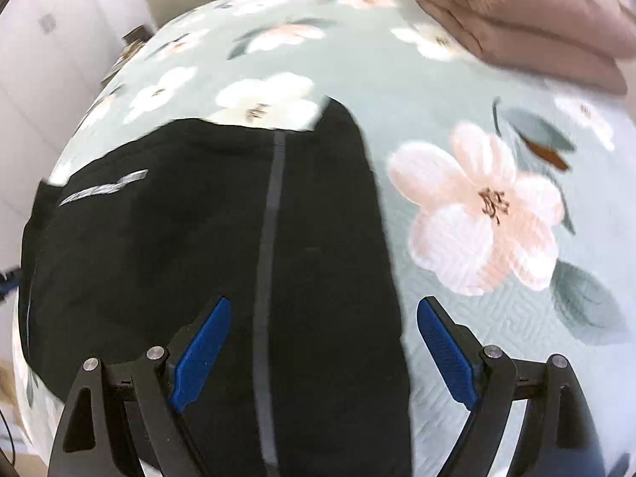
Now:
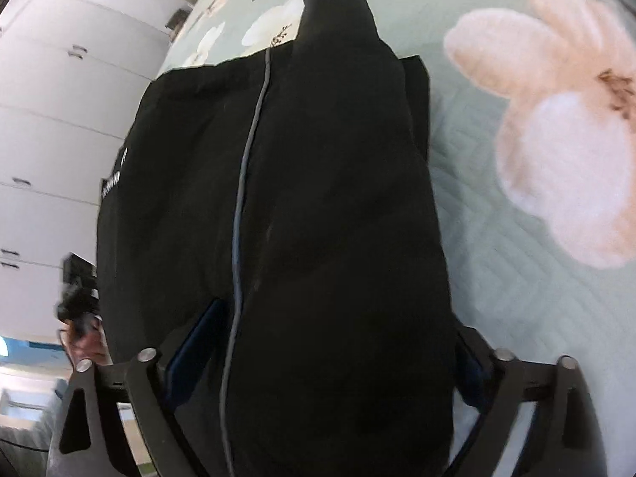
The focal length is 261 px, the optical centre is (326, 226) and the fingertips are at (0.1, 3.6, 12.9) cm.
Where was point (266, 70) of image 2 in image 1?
[277, 151]
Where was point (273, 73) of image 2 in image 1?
[289, 159]
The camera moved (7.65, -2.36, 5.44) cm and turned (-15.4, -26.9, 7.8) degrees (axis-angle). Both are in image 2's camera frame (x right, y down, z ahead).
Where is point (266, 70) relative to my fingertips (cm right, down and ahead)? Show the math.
Same point in image 1: (277, 151)
Lens distortion: significant, but it mostly cancels in the depth
Corrected for the turn = (277, 151) rotated by (15.4, 26.9, -7.8) degrees = (387, 63)
Parallax in x = 387 - 266 = 121 px
Pixels from centre = 387 - 326 = 61 px
Depth = (focal length · move right - pixels from centre · move ahead) / parallax = (261 · 7.65 - 61 · 5.44) / 121 = (1996.65 - 331.84) / 121 = 1664.81 / 121 = 13.8 cm
Right of the camera ≈ -3.7 cm
Down from the camera ≈ -9.7 cm
From the fingertips = (right, down, depth) - fingertips = (-3.7, -9.7, 13.8) - (0.1, 3.6, 12.9) = (-3.8, -13.3, 0.9) cm
Is that point where the fingertips would close? no
